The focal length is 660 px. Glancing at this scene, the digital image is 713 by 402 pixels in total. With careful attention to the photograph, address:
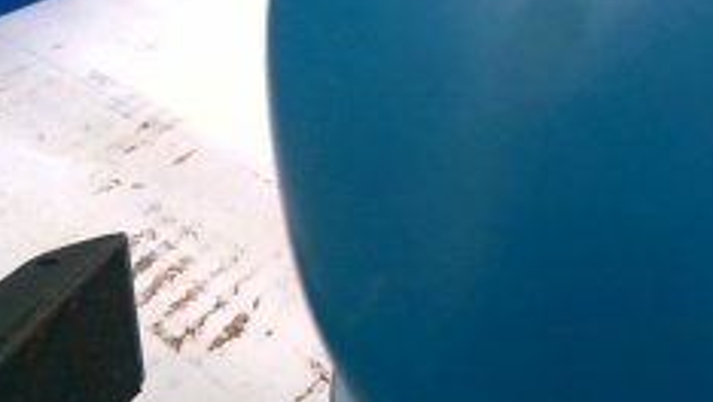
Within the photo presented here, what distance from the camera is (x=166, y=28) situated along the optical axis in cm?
36.6

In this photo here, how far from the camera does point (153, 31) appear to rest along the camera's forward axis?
1.195ft

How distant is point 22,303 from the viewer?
0.08m

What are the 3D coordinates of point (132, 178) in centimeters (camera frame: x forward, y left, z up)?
(27.1, 9.0, 0.9)

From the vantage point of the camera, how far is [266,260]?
23.5cm

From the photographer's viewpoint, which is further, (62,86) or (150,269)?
(62,86)

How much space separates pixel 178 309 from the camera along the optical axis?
21.9 cm

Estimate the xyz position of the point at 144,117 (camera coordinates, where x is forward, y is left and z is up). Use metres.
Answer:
(0.303, 0.095, 0.037)

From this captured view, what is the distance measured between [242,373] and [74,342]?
12.5 centimetres

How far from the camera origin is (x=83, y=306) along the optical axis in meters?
0.08

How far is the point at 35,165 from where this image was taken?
0.28 meters

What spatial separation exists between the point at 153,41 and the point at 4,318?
12.07 inches

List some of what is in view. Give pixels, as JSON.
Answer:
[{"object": "bottle", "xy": [662, 193]}]

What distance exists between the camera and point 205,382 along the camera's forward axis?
198mm

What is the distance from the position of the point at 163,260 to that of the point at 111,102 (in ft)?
0.37

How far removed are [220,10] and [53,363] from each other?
0.34 metres
